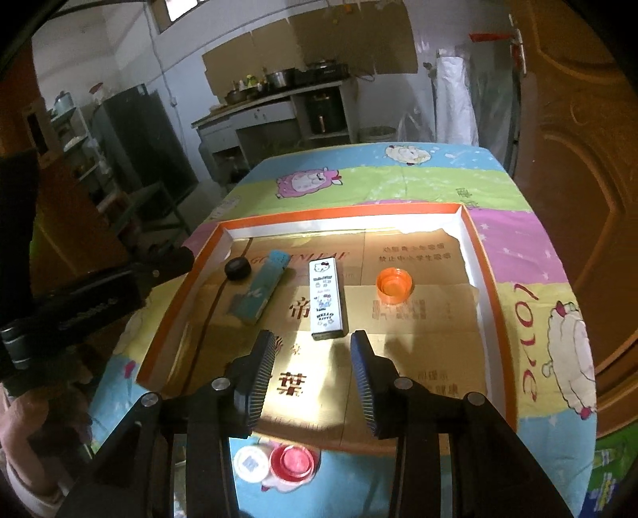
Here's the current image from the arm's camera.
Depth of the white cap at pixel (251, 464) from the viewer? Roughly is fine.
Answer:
Roughly 13 cm from the viewpoint.
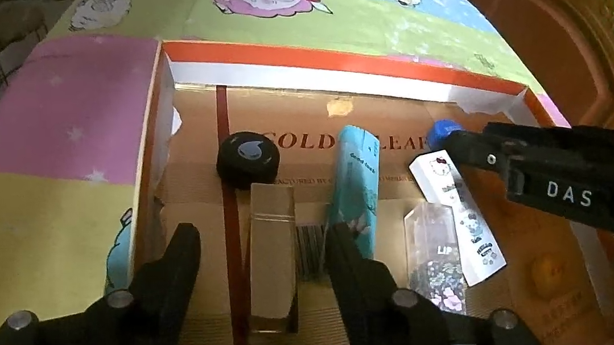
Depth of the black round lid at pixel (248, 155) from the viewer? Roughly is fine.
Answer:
Roughly 16 cm from the viewpoint.
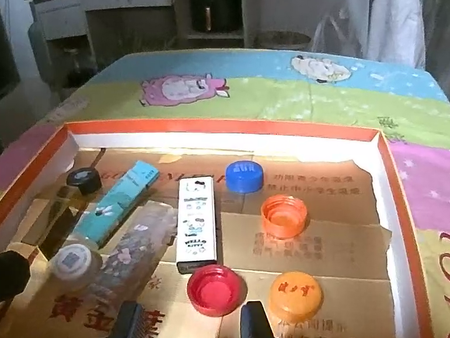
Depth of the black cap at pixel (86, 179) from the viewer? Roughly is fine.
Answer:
Roughly 29 cm from the viewpoint.
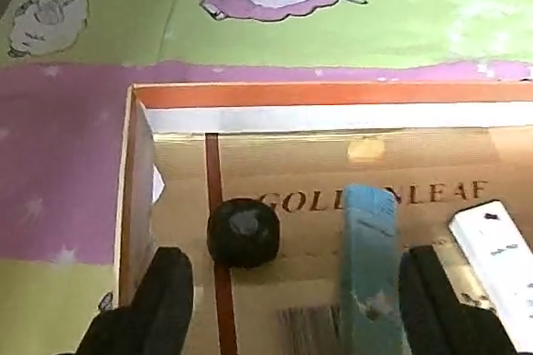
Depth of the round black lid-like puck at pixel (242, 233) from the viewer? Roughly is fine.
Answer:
Roughly 22 cm from the viewpoint.
